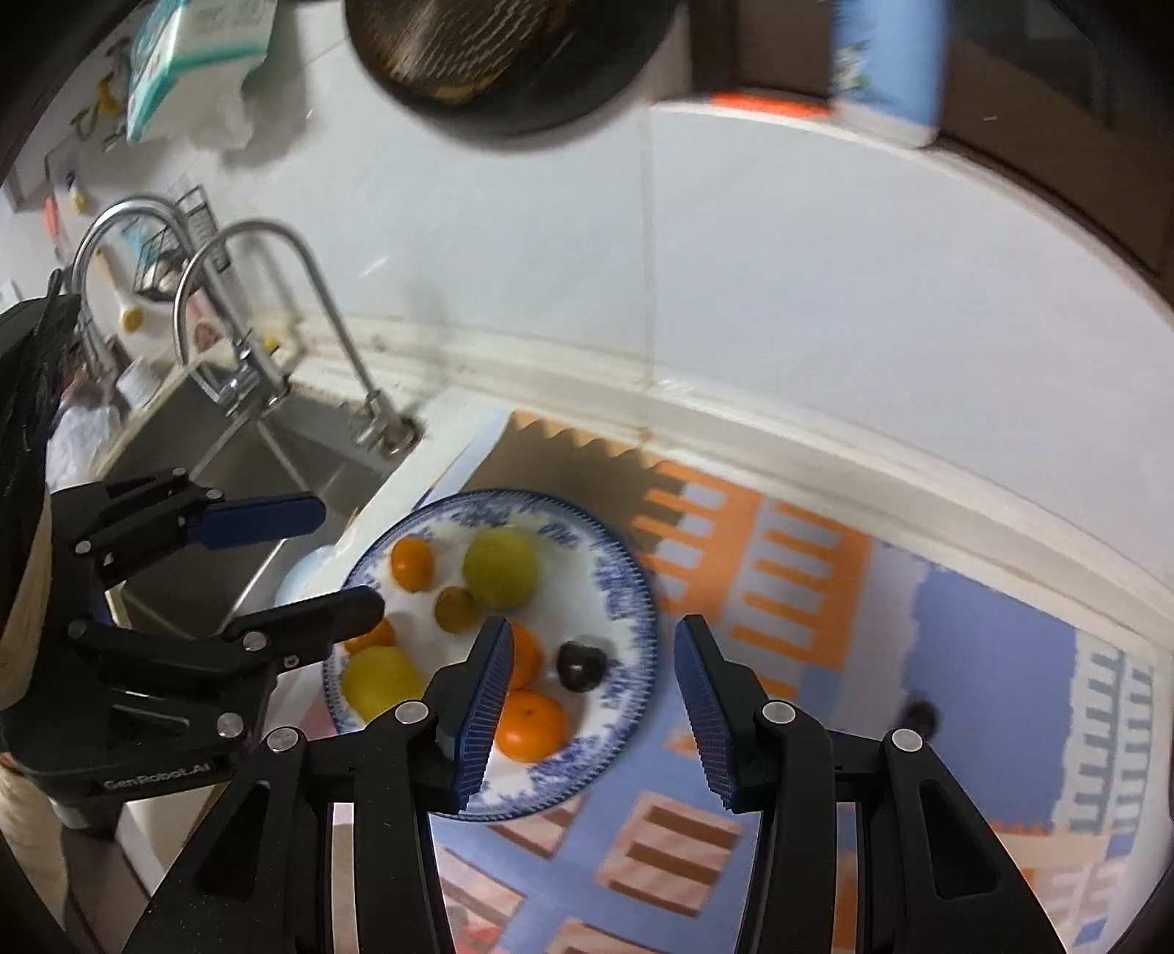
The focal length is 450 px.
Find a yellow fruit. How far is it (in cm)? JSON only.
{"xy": [499, 561], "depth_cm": 25.2}
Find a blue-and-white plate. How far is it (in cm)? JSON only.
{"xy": [593, 597], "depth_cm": 26.9}
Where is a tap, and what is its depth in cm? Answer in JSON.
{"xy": [385, 428], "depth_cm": 37.1}
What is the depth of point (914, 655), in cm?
22.7
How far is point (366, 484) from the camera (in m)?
0.373
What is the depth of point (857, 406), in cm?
25.5
